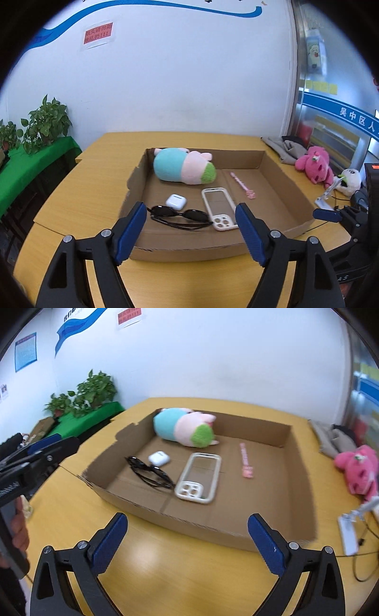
**Which is further off, the spot at pixel [111, 165] or the white phone case at [218, 208]?**
spot at pixel [111, 165]

**Which is further off, the spot at pixel [236, 42] or the glossy black plastic sunglasses at [179, 215]?**
spot at pixel [236, 42]

**Which is further off, the spot at pixel [150, 154] or the spot at pixel [245, 55]?**
spot at pixel [245, 55]

**Which is further off, the spot at pixel [286, 89] or the spot at pixel [275, 182]?**
spot at pixel [286, 89]

**How far off is the spot at pixel [220, 262] from whoever took this picture (cm)? Digits only.**
23.7

**Please give distance of the spot at pixel [245, 55] from the glossy black plastic sunglasses at [179, 215]. (Unit: cm) Digits only.**
95.2

**Give me the direct distance from the spot at pixel [236, 42] to the spot at pixel [286, 89]. (Unit: cm) Digits only.**
48.5

